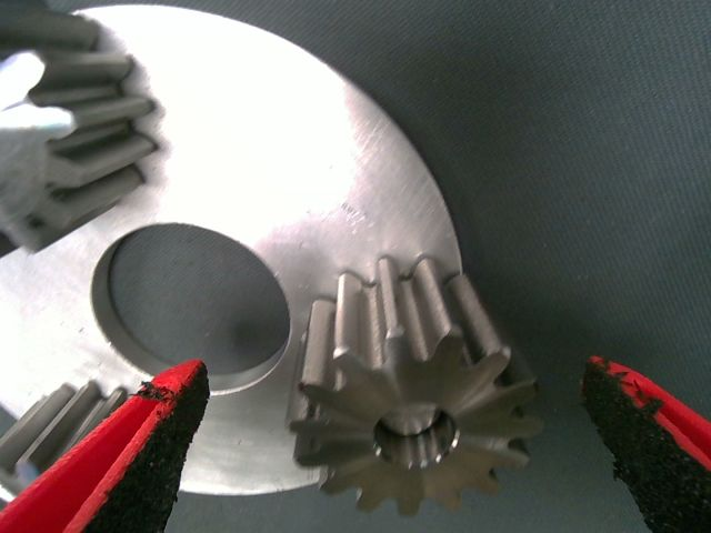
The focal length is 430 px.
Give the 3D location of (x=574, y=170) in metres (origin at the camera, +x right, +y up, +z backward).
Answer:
(0.051, 0.021, -0.101)

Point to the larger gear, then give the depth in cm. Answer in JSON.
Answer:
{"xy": [411, 388], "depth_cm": 8.0}

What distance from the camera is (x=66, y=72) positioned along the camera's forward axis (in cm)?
7.0

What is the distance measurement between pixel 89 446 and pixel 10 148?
0.048 meters

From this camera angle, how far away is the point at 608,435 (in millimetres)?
88

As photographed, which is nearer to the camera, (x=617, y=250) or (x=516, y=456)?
(x=516, y=456)

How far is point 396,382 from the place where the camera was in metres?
0.079

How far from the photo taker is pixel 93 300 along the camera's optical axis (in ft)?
0.358

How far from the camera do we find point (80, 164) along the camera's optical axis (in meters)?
0.073

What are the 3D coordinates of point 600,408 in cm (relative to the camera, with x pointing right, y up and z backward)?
(5.1, -3.2, -9.0)

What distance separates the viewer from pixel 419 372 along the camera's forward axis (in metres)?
0.078

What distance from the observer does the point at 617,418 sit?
0.277ft

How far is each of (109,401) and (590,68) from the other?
14.6 cm

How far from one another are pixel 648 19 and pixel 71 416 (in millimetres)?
165

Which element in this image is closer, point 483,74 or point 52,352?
point 483,74

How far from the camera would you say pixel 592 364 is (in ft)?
0.305

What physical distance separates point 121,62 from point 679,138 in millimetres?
123
